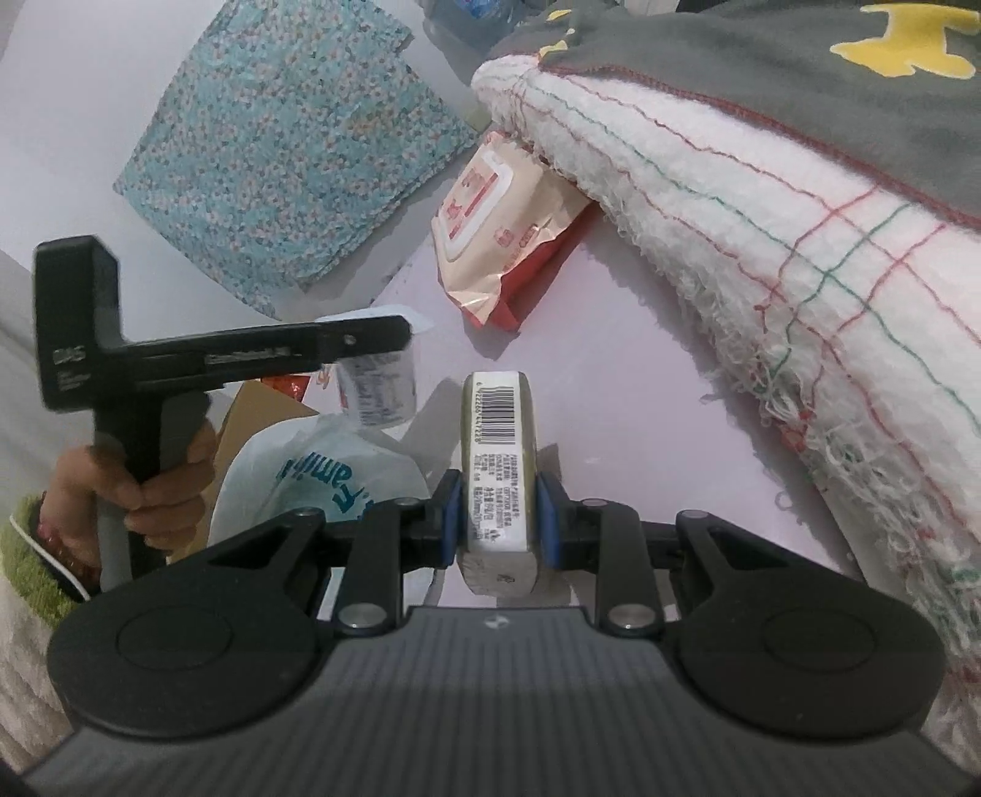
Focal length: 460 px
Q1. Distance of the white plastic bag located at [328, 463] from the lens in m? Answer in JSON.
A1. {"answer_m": 0.259}

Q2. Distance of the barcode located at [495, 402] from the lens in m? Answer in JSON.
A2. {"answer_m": 0.145}

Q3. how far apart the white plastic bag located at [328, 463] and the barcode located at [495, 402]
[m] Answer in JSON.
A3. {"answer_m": 0.158}

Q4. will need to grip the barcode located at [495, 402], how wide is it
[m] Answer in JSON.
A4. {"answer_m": 0.012}

